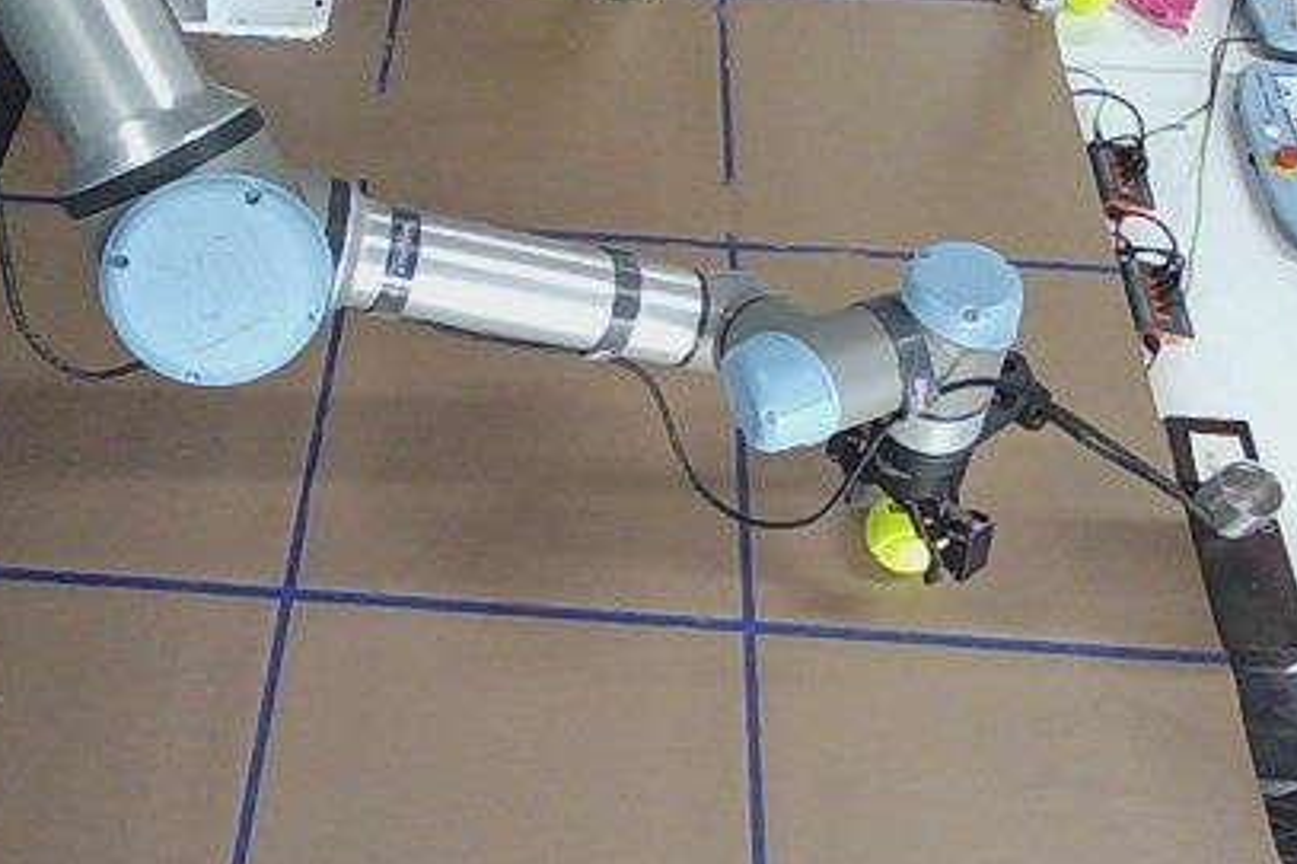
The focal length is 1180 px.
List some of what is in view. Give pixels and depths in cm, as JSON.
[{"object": "small metal cup", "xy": [1234, 502], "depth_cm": 108.2}, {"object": "orange black connector box", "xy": [1120, 164], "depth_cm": 137.9}]
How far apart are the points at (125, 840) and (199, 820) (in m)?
0.056
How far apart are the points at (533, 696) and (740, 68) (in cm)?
76.4
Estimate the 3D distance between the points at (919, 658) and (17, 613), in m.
0.770
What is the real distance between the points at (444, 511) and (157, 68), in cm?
57.8
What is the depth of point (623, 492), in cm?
108.0
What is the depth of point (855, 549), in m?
1.045
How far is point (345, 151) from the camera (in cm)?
131.1
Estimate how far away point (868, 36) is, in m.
1.418
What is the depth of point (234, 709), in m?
0.972
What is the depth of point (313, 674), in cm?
98.4
